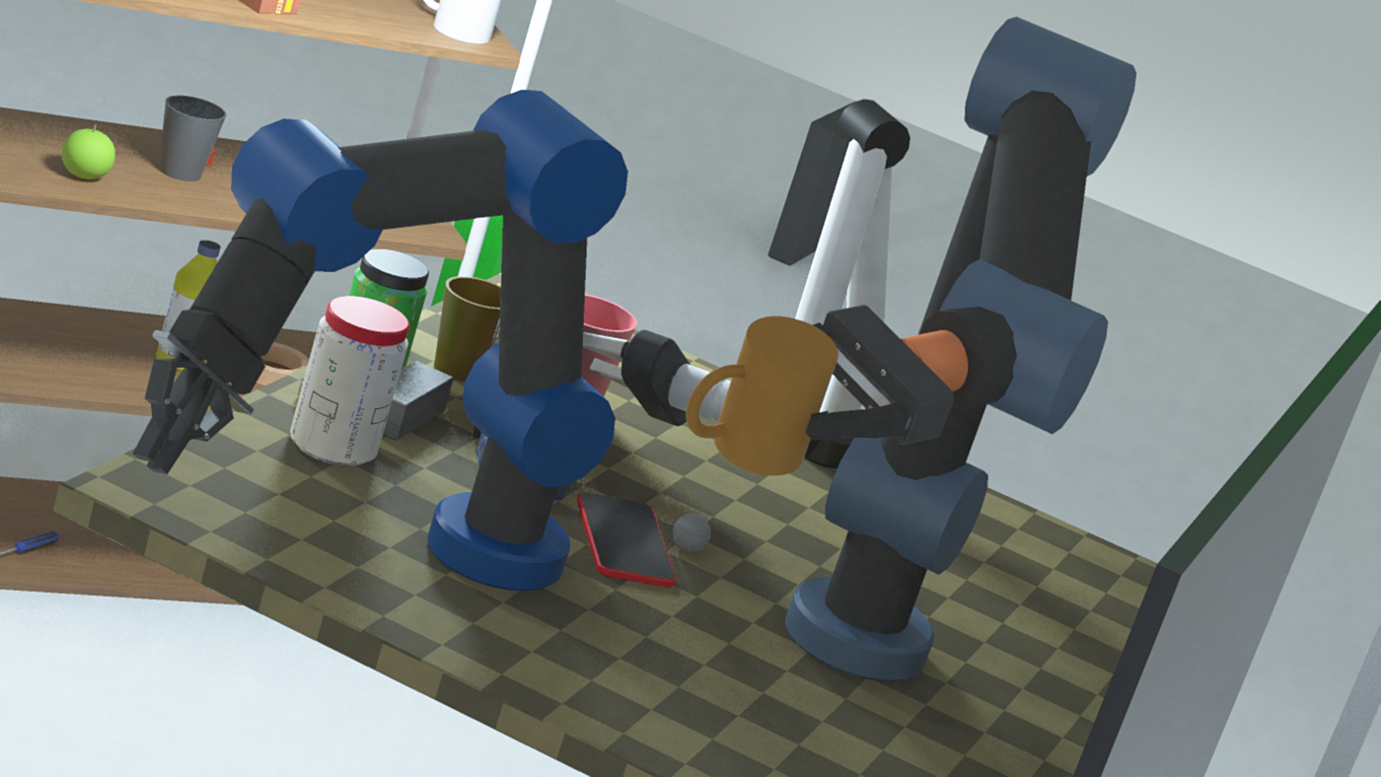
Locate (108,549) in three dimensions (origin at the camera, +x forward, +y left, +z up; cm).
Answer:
(430.1, 81.9, -22.7)

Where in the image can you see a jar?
[350, 381]

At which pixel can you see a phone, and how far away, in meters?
[625,539], 2.868 meters

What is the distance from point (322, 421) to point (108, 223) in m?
2.707

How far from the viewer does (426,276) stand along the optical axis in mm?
3037

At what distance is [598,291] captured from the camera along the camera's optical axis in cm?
583.5

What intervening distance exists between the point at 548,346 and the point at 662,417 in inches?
15.41

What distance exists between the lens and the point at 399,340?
2.820 metres

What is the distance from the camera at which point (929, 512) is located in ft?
8.890

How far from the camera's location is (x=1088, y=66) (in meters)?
2.578

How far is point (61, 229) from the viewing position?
5.340 meters

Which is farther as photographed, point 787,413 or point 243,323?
point 243,323

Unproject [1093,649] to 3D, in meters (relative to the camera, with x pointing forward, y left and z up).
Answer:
(2.974, -0.392, -0.254)

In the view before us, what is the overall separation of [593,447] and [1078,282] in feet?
13.699

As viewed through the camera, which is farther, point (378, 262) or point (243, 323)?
point (378, 262)

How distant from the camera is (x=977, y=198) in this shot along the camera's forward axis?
2.641 meters

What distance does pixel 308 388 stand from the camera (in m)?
2.836

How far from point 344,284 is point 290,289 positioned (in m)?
2.958

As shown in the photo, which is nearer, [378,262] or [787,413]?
[787,413]
